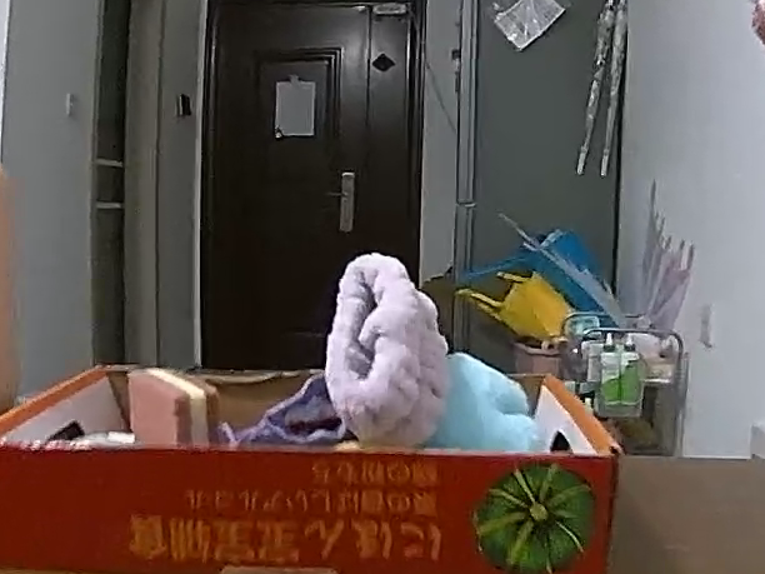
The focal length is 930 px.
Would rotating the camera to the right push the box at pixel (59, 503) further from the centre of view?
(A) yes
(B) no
(A) yes
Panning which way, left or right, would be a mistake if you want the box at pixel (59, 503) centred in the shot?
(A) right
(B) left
(A) right
